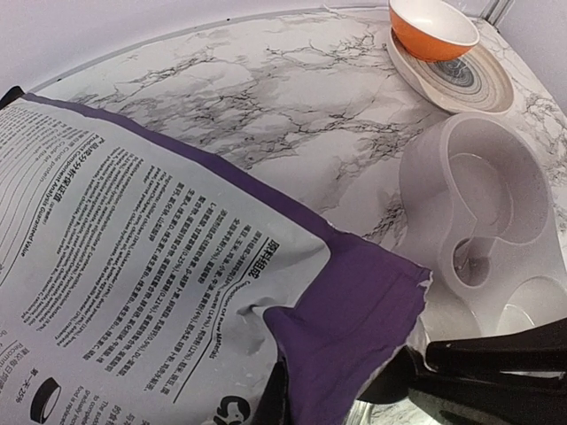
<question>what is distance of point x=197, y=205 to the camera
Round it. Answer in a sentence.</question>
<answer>The camera sees point x=197, y=205 at a depth of 12 cm.</answer>
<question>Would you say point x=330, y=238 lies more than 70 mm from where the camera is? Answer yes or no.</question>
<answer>yes</answer>
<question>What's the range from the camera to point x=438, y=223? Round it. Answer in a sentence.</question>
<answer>The distance between the lens and point x=438, y=223 is 20 cm.</answer>
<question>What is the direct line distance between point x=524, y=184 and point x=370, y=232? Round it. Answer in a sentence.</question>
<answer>Measured point to point, point x=524, y=184 and point x=370, y=232 are 18 cm apart.</answer>
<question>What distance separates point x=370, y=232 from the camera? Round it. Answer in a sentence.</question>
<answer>The range from the camera to point x=370, y=232 is 24 cm.</answer>
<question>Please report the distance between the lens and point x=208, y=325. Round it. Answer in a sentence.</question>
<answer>The range from the camera to point x=208, y=325 is 11 cm.</answer>
